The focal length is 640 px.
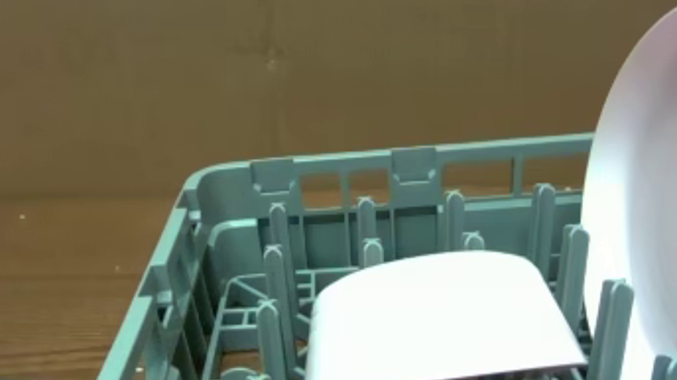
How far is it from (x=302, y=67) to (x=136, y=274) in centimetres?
23.9

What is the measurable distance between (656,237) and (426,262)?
0.125 m

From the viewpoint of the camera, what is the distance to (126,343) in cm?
25.4

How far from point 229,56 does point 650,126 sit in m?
0.380

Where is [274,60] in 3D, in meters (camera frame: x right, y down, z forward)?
(-0.061, -0.120, 0.595)

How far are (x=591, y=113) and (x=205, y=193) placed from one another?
0.359 metres

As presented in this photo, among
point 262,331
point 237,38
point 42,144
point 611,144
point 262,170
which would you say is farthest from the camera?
point 42,144

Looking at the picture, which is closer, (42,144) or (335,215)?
(335,215)

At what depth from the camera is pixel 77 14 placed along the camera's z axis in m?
0.595

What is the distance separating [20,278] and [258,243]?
229 millimetres

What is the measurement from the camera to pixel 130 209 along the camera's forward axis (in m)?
0.635

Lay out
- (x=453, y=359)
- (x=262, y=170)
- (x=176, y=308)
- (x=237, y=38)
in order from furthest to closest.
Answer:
(x=237, y=38)
(x=262, y=170)
(x=176, y=308)
(x=453, y=359)

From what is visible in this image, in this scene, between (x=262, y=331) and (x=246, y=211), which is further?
(x=246, y=211)

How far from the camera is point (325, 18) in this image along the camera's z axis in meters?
0.576

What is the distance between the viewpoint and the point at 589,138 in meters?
0.434

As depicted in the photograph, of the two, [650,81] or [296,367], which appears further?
[296,367]

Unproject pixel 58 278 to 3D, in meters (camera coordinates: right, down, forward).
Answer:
(-0.235, 0.074, 0.514)

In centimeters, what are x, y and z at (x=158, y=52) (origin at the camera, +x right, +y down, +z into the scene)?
(-17.2, -13.1, 60.1)

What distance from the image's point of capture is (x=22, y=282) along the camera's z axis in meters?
0.510

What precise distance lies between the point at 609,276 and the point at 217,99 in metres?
0.397

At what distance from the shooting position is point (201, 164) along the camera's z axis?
642mm

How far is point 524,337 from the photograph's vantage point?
236mm

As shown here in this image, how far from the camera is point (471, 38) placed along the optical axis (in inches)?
22.48
